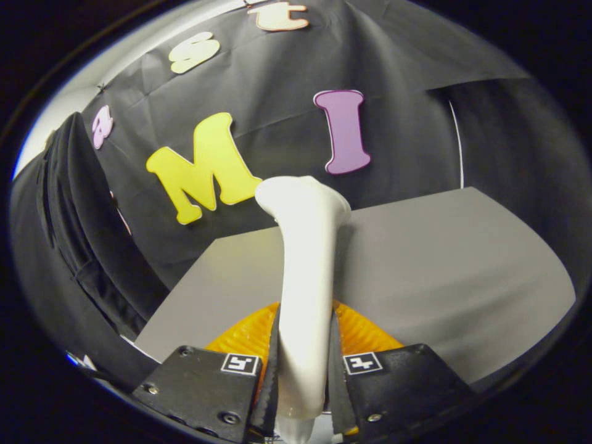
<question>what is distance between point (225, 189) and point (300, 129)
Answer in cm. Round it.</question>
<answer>30</answer>
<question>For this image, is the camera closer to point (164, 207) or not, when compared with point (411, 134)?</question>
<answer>no</answer>
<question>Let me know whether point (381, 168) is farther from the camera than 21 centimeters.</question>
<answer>yes</answer>
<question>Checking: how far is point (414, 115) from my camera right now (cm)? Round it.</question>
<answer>39</answer>
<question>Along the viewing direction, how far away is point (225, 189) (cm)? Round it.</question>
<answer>58</answer>
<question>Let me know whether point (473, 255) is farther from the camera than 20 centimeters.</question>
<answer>no</answer>
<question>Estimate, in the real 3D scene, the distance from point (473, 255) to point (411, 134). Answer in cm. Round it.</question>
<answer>48</answer>
